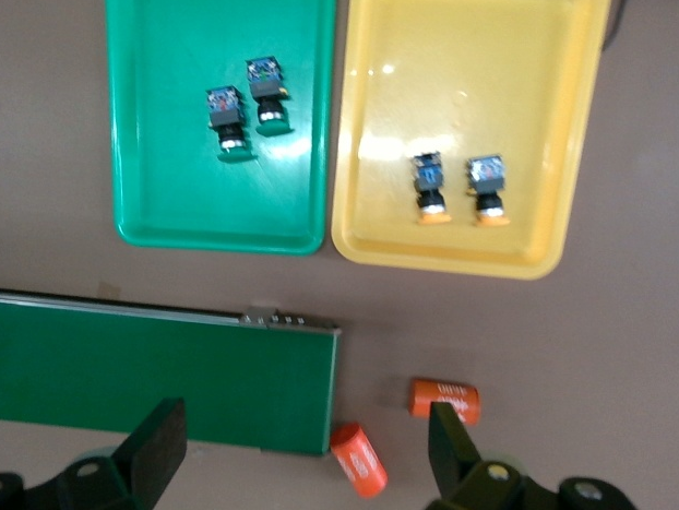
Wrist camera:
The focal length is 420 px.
**Estimate the camera's range to the spot at (366, 180). Report lengths in mm.**
505 mm

**How far into the scene is the spot at (525, 465), counting from the camera (mm)?**
559 mm

**Please tell me the depth of the spot at (272, 12) as seen from the camera. Report lengths in mm.**
480 mm

